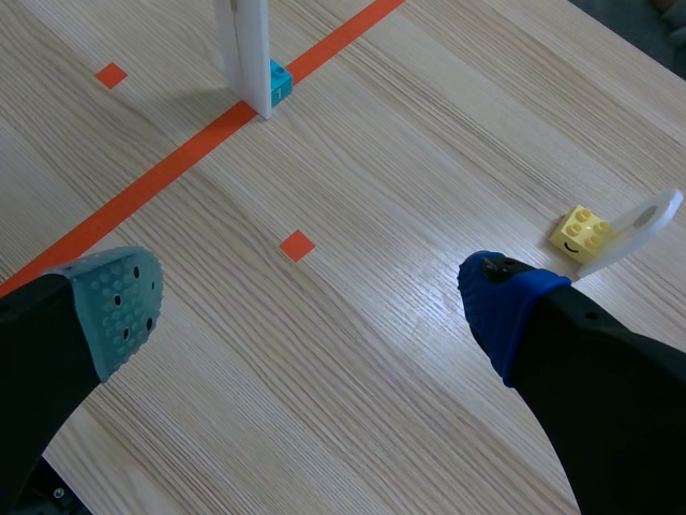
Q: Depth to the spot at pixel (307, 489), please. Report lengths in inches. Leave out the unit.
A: 10.5
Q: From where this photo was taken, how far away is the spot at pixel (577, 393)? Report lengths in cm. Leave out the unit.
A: 7.9
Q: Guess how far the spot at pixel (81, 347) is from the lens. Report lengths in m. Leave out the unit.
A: 0.091
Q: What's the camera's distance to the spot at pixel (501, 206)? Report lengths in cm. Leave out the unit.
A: 35.4
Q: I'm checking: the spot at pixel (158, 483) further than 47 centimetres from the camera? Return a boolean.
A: false
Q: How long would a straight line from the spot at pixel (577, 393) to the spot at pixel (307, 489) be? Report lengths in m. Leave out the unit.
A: 0.235
